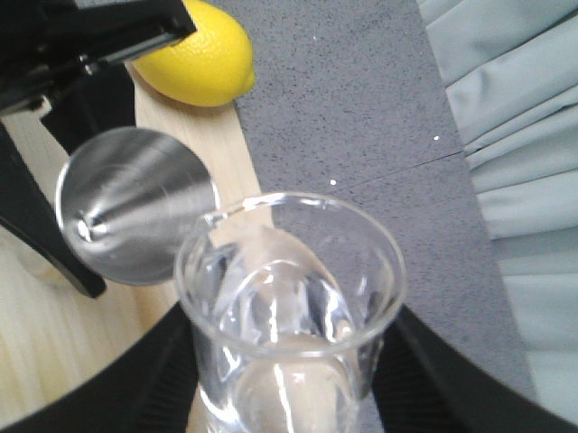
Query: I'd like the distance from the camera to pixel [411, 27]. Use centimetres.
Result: 54.2cm.
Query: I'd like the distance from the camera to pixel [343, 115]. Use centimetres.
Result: 44.5cm.
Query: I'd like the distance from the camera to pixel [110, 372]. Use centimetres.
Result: 7.9cm.
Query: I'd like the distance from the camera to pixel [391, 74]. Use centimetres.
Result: 50.2cm.
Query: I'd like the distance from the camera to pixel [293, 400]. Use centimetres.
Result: 10.4cm.
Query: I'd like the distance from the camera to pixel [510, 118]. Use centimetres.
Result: 50.4cm.
